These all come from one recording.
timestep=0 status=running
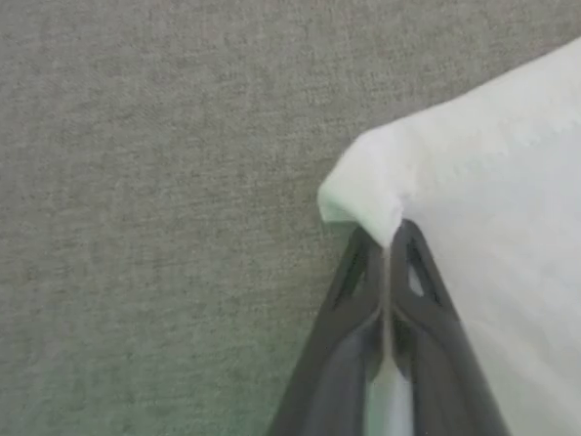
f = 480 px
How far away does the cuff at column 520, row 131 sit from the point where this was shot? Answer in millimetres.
It's about 105 mm away.
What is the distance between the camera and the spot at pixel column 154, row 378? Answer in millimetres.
Depth: 110 mm.
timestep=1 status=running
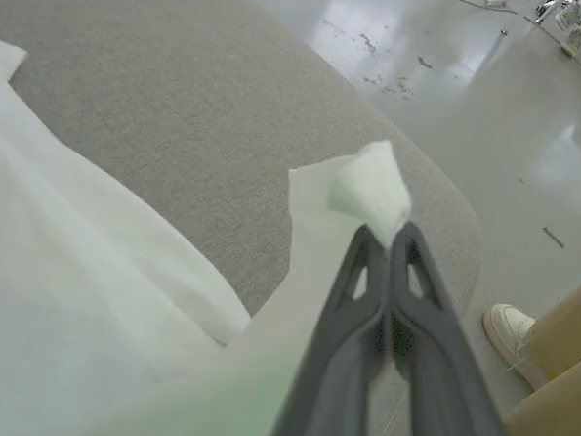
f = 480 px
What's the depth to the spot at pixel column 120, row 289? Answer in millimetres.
Roughly 268 mm.
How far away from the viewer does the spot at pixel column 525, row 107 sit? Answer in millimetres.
Its depth is about 1560 mm.
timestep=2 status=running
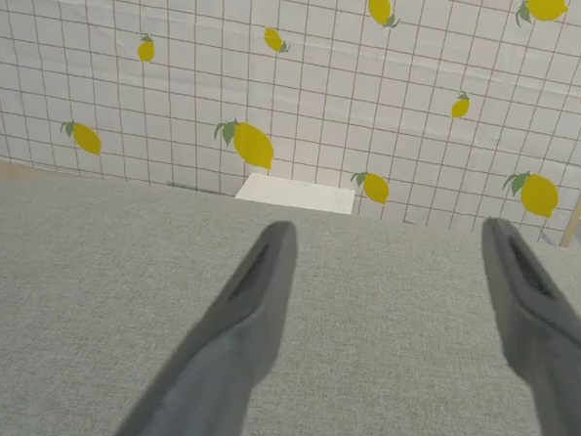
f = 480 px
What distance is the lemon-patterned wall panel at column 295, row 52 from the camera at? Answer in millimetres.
894 mm, roughly.
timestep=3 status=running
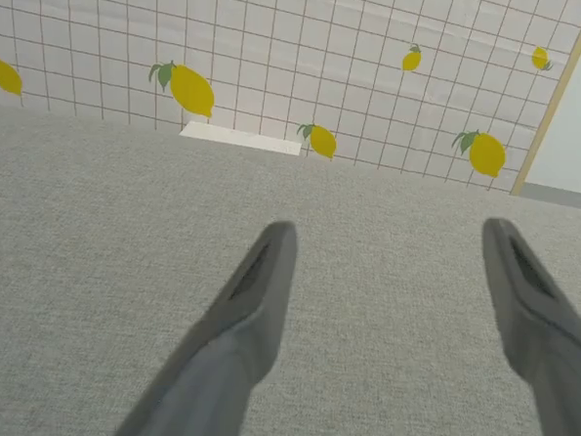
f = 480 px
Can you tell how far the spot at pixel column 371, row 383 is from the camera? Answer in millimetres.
Estimated at 247 mm.
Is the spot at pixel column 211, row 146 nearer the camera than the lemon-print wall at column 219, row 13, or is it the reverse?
It's the spot at pixel column 211, row 146.
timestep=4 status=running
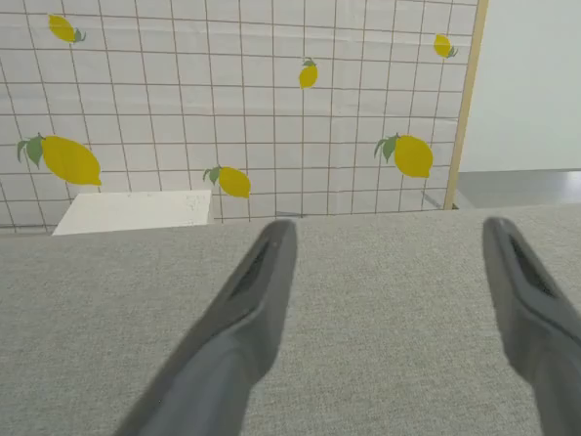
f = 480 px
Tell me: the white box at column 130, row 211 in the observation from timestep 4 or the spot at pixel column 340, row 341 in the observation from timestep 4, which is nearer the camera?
Should be the spot at pixel column 340, row 341 in the observation from timestep 4.
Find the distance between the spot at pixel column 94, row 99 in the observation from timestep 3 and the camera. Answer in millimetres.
About 993 mm.
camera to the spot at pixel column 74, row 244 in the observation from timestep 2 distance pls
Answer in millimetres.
Depth: 417 mm.
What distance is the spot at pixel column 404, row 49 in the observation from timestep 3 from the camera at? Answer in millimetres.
Roughly 857 mm.
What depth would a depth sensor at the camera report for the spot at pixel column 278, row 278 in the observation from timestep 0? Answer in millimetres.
The spot at pixel column 278, row 278 in the observation from timestep 0 sits about 108 mm away.
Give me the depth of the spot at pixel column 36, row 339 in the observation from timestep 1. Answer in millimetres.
It's about 239 mm away.
